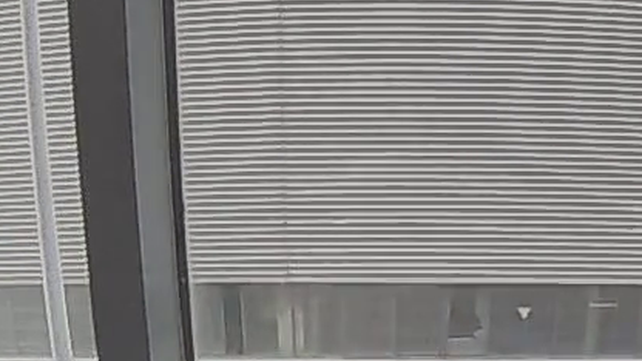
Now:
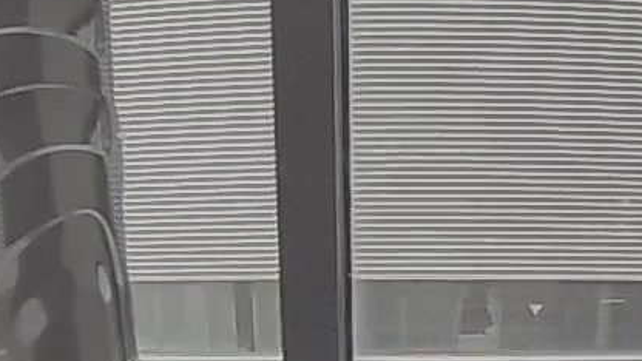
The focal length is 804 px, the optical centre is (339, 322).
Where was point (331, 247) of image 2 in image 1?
[135, 255]
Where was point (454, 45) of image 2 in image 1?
[276, 53]
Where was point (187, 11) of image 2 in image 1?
[22, 29]
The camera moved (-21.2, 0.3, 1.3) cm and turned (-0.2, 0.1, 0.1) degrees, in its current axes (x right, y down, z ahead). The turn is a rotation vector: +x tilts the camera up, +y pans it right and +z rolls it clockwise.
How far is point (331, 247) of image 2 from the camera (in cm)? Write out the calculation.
Match in image 1: (135, 255)
Lens distortion: small
Corrected for the turn = (135, 255) rotated by (0.2, -0.1, -0.1) degrees = (133, 253)
Disparity in x = 133 - 331 = -198 px
Pixels from centre = 133 - 339 = -206 px
Depth = (focal length × move right - pixels from centre × move ahead) / disparity = (804 × (-21.2) - (-206) × 1.3) / (-198) = (-17044.8 - (-267.8)) / (-198) = -16777 / (-198) = 84.7 cm
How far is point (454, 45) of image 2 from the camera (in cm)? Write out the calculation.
Match in image 1: (276, 53)
Lens distortion: too large to triangulate
Depth ≈ 91.8 cm
